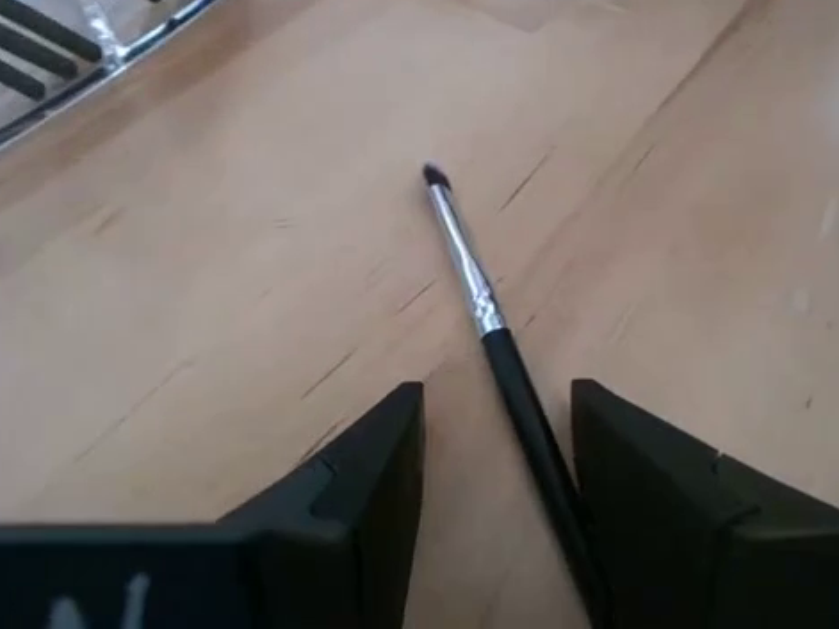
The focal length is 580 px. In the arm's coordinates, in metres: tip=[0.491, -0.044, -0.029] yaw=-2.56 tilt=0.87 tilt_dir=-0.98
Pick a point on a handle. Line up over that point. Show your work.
Handle: at (535, 442)
Going straight down, the gripper lands at: (501, 414)
Error right in the image ≈ 0.006 m
Error up in the image ≈ -0.006 m
Image right, in the arm's axes = (cos(yaw), sin(yaw)) = (cos(-2.56), sin(-2.56)) = (-0.836, -0.549)
Image up, in the arm's axes = (-sin(yaw), cos(yaw)) = (0.549, -0.836)
Move = error right × image right + error up × image up = 0.006 × (-0.836, -0.549) + (-0.006) × (0.549, -0.836) = (-0.008, 0.002) m
Goal = tip + move = (0.491, -0.044) + (-0.008, 0.002) = (0.483, -0.042) m
Distance to move = √((-0.008)² + 0.002²) = 0.008 m
Lined up already (within 0.02 m)? 0.008 < 0.02, so yes
